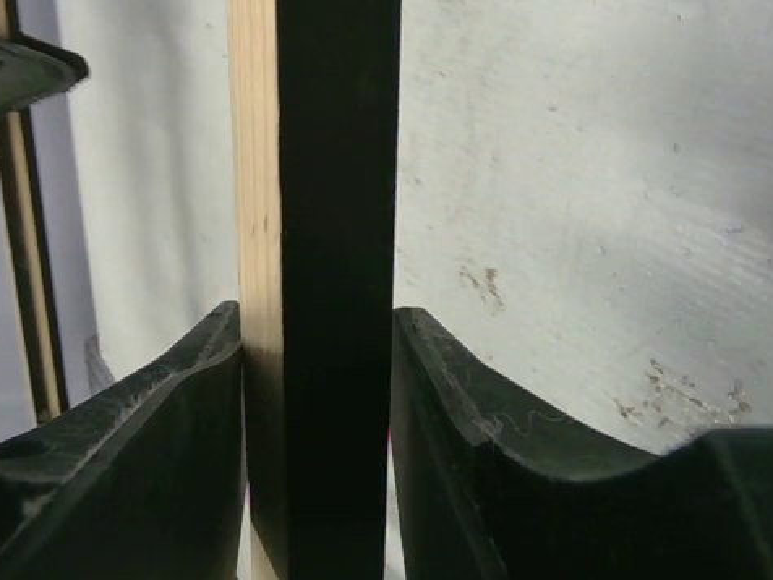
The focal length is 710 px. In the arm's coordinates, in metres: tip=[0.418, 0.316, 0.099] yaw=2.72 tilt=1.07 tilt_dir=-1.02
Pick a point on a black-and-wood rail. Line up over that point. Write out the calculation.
Black-and-wood rail: pixel (341, 88)
Going straight down, the gripper lands at: (575, 240)
Offset right in the picture ≈ 0.035 m, after correcting for the viewing angle (in raw pixels, the point is left of the landing spot)
Offset up in the picture ≈ 0.054 m
Picture right, in the arm's axes = (cos(yaw), sin(yaw)) = (cos(2.72), sin(2.72)) = (-0.912, 0.409)
Picture up, in the arm's axes = (-sin(yaw), cos(yaw)) = (-0.409, -0.912)
Move = offset right × picture right + offset up × picture up = 0.035 × (-0.912, 0.409) + 0.054 × (-0.409, -0.912) = (-0.054, -0.035) m
Target = tip + move = (0.418, 0.316) + (-0.054, -0.035) = (0.364, 0.281) m
Distance to move = √((-0.054)² + (-0.035)²) = 0.064 m
Lined up before the move (within 0.02 m)? 0.064 ≥ 0.02, so no
